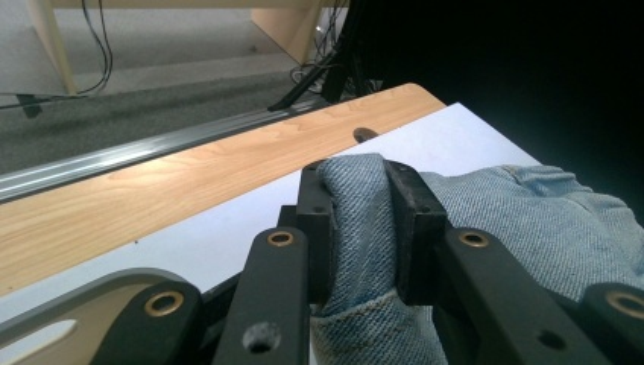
> distance from camera to the spot at pixel (x=205, y=85)?
157.7 centimetres
> does the spot at pixel (x=117, y=303) sit further than 30 centimetres away from the lens
Yes or no?
no
> Figure out whether the spot at pixel (x=126, y=145) or the spot at pixel (x=58, y=306) is nearer the camera.
the spot at pixel (x=58, y=306)
> Which is nearer to the camera, would you say: the spot at pixel (x=50, y=294) or the spot at pixel (x=394, y=300)?
the spot at pixel (x=394, y=300)
> the depth at the spot at pixel (x=122, y=143)?
121.9 centimetres
> The spot at pixel (x=117, y=303) from the spot at pixel (x=205, y=85), distance?
155.2 centimetres
